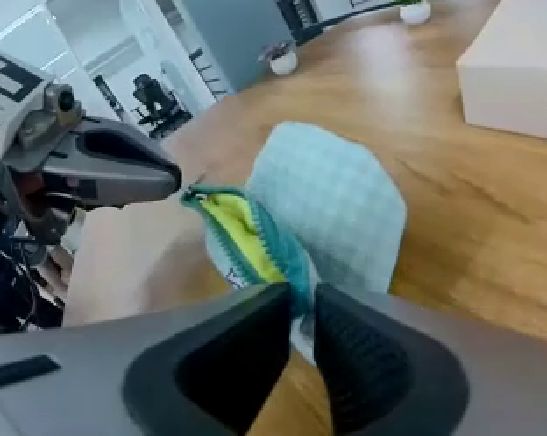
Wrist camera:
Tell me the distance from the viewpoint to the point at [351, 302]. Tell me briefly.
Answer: 94 millimeters from the camera.
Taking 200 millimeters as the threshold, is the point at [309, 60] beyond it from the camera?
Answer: yes
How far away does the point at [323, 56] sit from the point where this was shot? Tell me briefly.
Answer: Maybe 498 millimeters.
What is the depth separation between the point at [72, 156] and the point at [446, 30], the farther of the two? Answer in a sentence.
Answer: The point at [446, 30] is 122 millimeters farther back.
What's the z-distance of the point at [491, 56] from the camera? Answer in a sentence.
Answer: I'd estimate 117 millimeters.
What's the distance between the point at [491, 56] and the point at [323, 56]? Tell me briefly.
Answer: About 458 millimeters.
